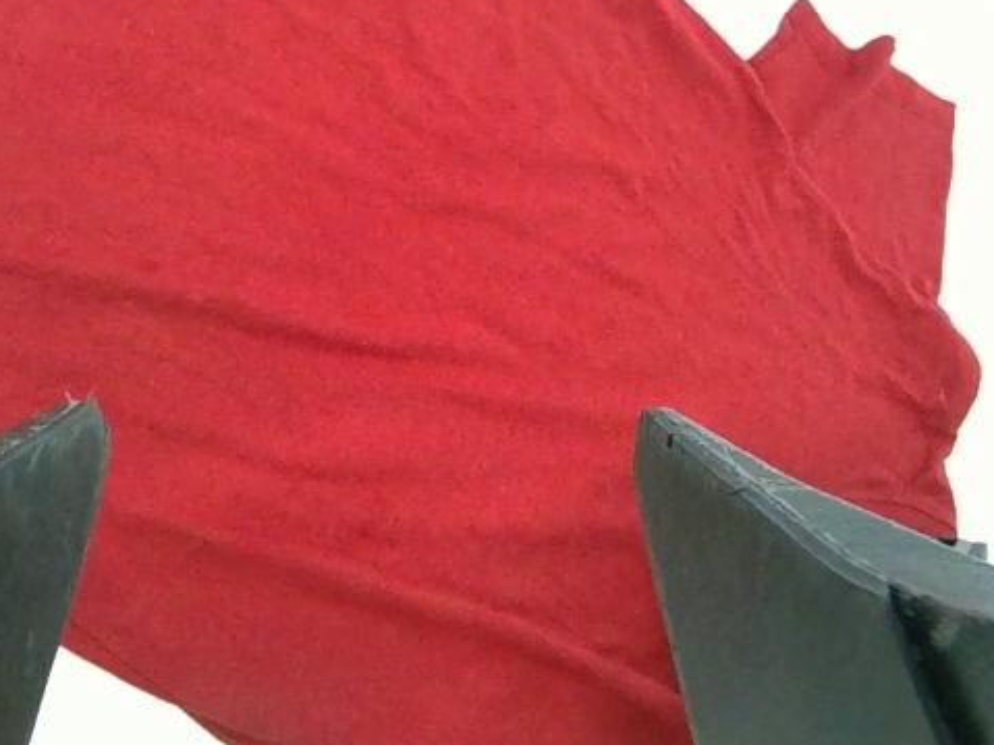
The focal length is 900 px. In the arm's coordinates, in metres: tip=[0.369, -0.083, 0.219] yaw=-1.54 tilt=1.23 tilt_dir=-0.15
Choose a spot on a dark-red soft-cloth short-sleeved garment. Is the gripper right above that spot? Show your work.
Dark-red soft-cloth short-sleeved garment: at (229, 123)
Spot straight below the gripper: (138, 514)
Error right in the image ≈ 0.024 m
Error up in the image ≈ 0.163 m
Image right, in the arm's axes = (cos(yaw), sin(yaw)) = (cos(-1.54), sin(-1.54)) = (0.031, -1.000)
Image up, in the arm's axes = (-sin(yaw), cos(yaw)) = (1.000, 0.031)
Move = error right * image right + error up * image up = 0.024 * (0.031, -1.000) + 0.163 * (1.000, 0.031) = (0.164, -0.019) m
New position = tip + move = (0.369, -0.083) + (0.164, -0.019) = (0.533, -0.102) m
Length of the move = sqrt(0.164^2 + (-0.019)^2) = 0.165 m
Lined up (within 0.02 m)? 0.165 >= 0.02, so no
